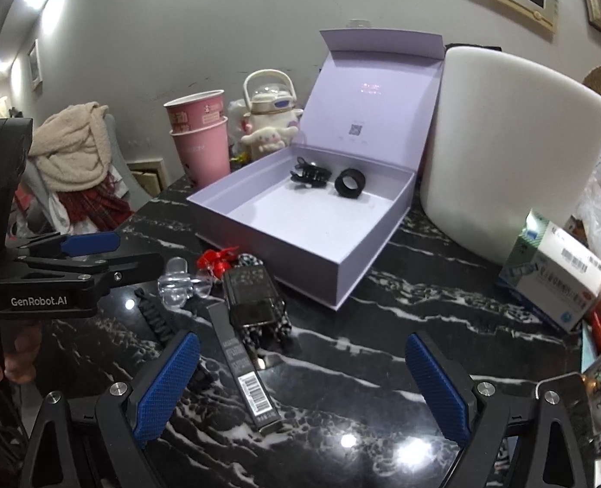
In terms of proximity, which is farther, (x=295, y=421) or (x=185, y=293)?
(x=185, y=293)

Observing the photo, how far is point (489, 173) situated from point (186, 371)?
0.328m

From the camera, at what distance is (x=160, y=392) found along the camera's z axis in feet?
0.231

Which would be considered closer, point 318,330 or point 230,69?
point 318,330

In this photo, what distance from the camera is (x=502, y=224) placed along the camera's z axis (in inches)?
9.68

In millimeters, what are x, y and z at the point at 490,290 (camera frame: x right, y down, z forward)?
(215, 51, 241)

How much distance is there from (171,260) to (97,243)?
10.1 centimetres

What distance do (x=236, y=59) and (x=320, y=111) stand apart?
1.355ft

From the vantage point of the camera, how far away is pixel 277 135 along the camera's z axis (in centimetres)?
42.2

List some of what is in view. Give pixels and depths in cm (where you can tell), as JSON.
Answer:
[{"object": "black ring", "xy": [349, 183]}, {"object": "open lilac box", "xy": [350, 272], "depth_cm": 24.0}, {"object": "clear hair clip", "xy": [176, 287]}, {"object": "red clip", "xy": [217, 261], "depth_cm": 27.4}, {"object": "long barcode carton", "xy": [245, 375], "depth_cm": 17.0}]

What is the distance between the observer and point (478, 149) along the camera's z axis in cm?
24.3

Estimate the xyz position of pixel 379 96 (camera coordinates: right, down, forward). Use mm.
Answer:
(126, -239, 371)

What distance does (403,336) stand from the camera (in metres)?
0.215

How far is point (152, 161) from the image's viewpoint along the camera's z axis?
3.149 ft

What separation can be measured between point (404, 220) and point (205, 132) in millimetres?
297

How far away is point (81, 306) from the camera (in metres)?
0.089

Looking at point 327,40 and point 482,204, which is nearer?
point 482,204

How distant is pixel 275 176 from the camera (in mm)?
440
